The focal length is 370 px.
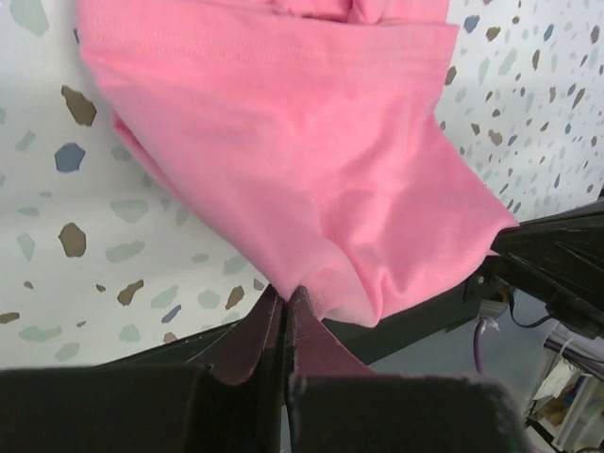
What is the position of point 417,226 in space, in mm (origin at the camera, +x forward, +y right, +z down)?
(244, 73, -2)

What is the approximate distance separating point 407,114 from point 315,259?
0.571 ft

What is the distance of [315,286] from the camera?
0.149 meters

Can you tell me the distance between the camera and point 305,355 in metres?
0.077

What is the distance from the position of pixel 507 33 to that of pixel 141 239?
1.133 ft

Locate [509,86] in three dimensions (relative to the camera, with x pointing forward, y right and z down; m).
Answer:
(0.353, 0.195, -0.139)

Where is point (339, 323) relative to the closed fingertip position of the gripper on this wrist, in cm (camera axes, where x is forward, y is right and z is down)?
(19.5, 3.7, 6.3)

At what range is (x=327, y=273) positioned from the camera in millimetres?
152

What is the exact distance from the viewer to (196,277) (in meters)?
0.249

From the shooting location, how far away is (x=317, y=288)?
0.151 meters

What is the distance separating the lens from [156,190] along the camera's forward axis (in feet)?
0.693

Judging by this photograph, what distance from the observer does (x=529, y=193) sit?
463mm

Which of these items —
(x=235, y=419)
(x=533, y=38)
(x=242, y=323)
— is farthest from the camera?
(x=533, y=38)

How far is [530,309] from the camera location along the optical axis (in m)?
0.614

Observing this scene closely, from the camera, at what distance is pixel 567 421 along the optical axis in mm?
1123

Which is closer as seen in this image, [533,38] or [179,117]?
[179,117]

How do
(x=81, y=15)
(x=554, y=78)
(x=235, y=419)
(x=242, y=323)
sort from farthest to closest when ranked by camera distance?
(x=554, y=78), (x=81, y=15), (x=242, y=323), (x=235, y=419)

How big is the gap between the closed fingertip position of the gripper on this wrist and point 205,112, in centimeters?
10.6

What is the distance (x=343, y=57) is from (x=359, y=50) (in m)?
0.013

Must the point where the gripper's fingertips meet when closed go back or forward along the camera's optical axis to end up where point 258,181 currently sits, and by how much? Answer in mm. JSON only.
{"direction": "forward", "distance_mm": 47}

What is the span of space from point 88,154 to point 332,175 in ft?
0.467

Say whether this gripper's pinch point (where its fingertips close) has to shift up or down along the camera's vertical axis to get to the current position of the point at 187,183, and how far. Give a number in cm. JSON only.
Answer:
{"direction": "up", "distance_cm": 4.5}

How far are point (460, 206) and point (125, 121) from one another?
0.679 feet

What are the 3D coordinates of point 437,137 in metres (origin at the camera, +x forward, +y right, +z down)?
(0.278, 0.098, -0.070)

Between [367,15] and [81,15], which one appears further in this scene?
[367,15]
